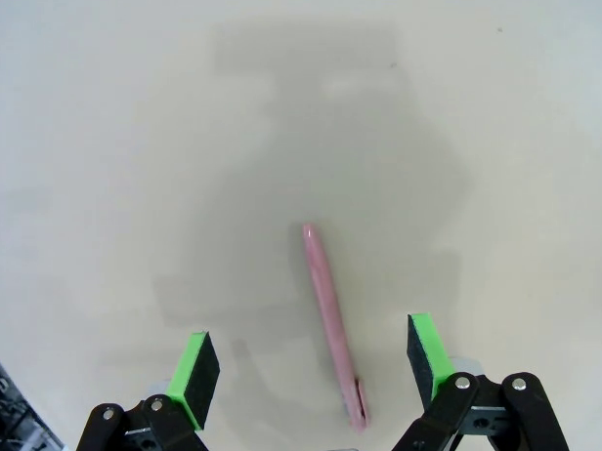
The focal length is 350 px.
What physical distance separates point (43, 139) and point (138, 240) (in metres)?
0.083

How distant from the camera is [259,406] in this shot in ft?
0.672

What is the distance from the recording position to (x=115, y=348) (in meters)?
0.199

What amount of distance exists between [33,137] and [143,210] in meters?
0.086

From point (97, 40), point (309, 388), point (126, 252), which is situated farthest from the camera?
point (309, 388)

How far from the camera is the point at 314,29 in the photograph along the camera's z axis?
0.138m

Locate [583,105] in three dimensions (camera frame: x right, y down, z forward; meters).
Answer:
(0.147, -0.064, 0.135)

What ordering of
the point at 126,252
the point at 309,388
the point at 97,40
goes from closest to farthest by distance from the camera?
1. the point at 97,40
2. the point at 126,252
3. the point at 309,388

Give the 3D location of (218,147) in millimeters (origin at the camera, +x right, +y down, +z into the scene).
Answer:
(-38, -35, 156)

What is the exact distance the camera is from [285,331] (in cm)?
18.5

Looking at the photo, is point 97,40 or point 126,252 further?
point 126,252

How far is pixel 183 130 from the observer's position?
0.155m

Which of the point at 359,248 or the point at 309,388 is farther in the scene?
the point at 309,388

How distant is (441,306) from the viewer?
175mm

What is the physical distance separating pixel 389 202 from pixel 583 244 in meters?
0.124

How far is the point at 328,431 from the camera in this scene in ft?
0.689

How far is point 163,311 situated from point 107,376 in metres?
0.085

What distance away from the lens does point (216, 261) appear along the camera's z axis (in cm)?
17.4

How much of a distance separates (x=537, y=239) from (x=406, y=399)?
0.408ft

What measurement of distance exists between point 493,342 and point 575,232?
8.0 centimetres

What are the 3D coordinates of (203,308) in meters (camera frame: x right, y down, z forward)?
(-0.053, 0.045, 0.184)

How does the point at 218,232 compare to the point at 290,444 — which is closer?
the point at 218,232

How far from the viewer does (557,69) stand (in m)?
0.132
